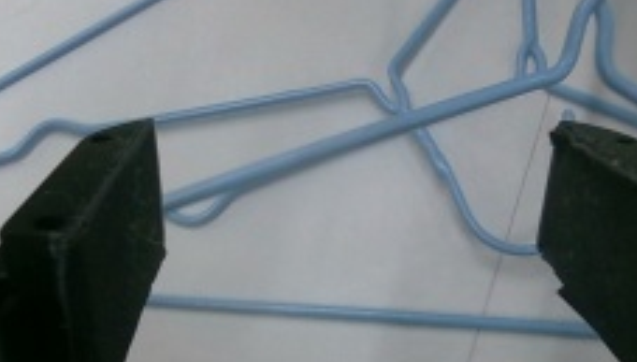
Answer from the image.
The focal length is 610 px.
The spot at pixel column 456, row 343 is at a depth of 22.7 cm.
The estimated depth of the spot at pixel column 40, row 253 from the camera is 7.4 cm.
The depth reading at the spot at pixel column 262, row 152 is 26.2 cm.
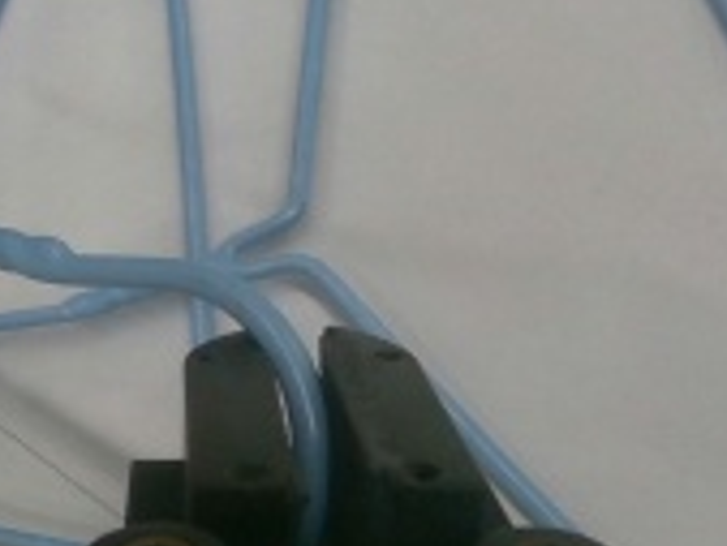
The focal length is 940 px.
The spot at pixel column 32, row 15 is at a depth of 23.3 cm.
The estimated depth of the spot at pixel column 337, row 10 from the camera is 22.4 cm.
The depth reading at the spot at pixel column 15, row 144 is 22.1 cm.
